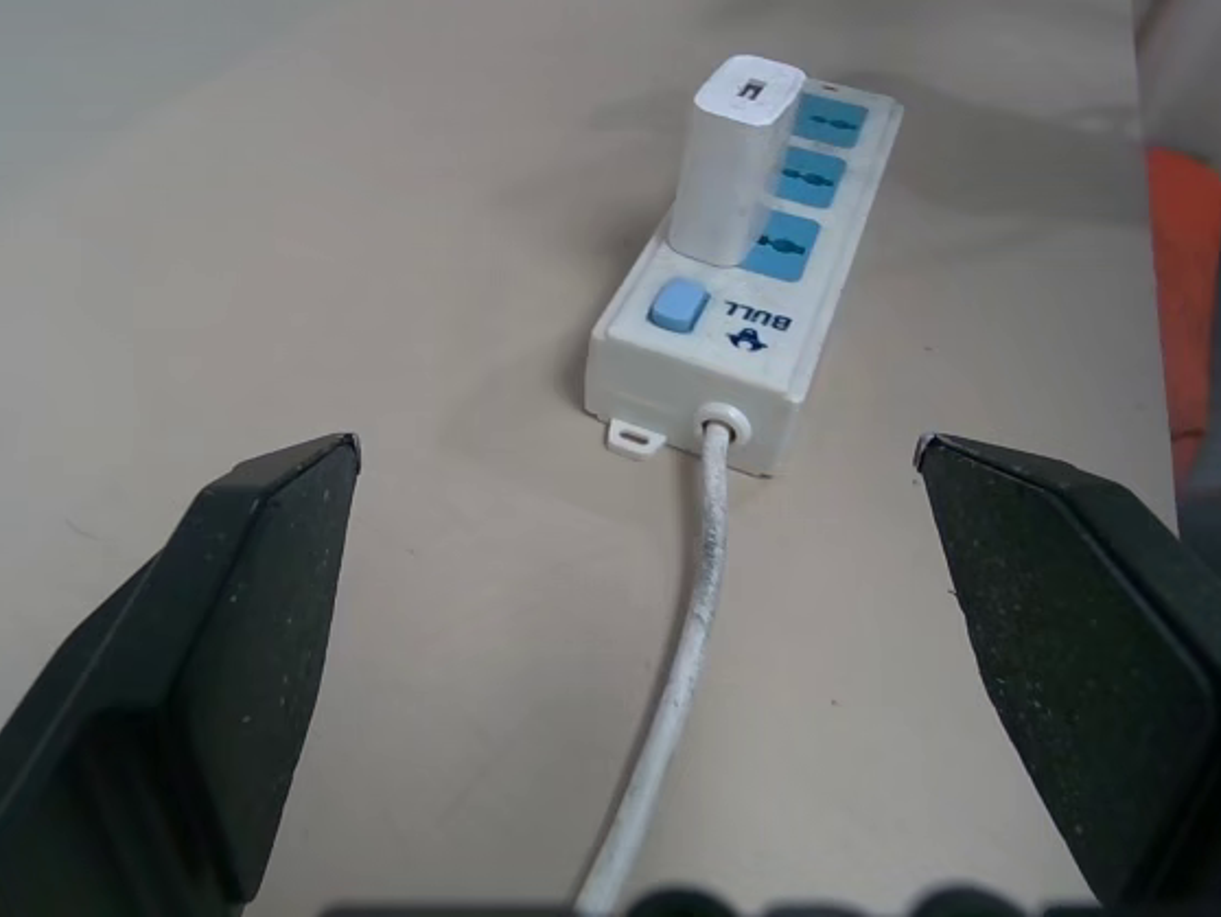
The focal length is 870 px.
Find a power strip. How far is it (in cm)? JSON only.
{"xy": [712, 335], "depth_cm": 21.6}
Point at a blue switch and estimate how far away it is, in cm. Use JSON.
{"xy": [681, 298], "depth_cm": 21.8}
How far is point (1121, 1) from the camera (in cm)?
44.8
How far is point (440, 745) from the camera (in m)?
0.176
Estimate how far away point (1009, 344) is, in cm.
26.6
